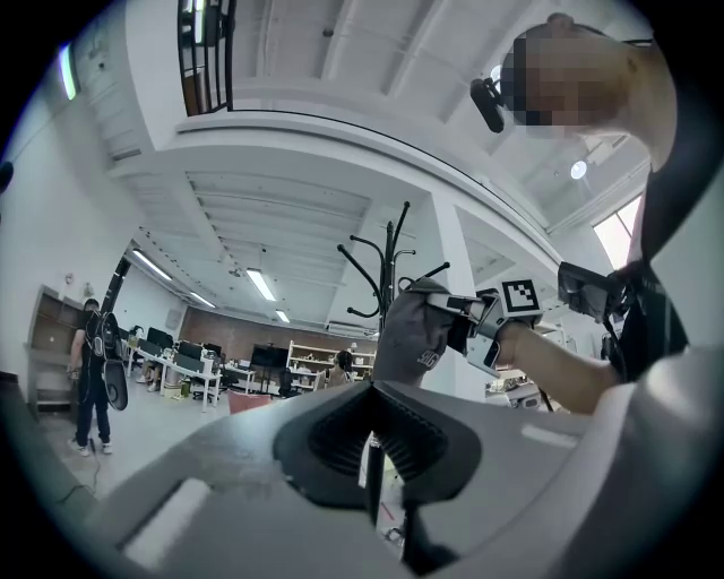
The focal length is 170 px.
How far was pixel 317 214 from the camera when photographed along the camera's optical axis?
1651 mm

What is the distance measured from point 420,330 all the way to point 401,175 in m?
1.179

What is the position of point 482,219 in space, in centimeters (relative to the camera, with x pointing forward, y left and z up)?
(119.9, -98.3, 59.5)

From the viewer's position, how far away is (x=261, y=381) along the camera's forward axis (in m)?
3.988

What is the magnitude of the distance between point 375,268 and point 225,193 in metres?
2.075

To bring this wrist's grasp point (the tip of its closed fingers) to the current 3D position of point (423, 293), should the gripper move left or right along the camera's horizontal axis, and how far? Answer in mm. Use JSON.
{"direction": "right", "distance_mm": 110}

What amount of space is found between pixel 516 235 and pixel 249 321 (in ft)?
18.738

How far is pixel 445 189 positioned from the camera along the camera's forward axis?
1.184 m

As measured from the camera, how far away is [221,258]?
2.178 m

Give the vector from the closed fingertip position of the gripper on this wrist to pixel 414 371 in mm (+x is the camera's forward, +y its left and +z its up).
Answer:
(159, -77, -84)

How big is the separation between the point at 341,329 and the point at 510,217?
4159 millimetres

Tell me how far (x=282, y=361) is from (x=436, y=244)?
4821 millimetres

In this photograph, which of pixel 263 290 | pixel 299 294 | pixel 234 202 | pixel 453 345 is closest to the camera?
pixel 453 345

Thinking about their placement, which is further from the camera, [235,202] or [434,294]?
[235,202]

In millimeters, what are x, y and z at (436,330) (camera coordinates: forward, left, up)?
(286, -127, -70)

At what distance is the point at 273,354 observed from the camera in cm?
426.4

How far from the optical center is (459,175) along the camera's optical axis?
1.210m

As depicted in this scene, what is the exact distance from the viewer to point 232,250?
225.1 cm

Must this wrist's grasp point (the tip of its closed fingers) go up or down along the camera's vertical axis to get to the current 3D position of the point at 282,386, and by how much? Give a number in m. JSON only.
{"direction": "down", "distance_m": 2.490}

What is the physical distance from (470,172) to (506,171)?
1.007 m

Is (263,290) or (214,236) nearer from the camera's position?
(214,236)

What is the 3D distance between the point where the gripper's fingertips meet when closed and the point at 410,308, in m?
0.219

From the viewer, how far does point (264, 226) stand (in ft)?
5.968

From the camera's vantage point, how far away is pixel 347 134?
0.964 m

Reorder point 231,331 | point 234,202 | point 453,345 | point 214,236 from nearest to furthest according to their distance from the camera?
point 453,345 < point 234,202 < point 214,236 < point 231,331

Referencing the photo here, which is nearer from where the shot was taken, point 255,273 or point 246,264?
point 255,273

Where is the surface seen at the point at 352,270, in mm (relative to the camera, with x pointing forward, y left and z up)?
(2381, 170, 286)
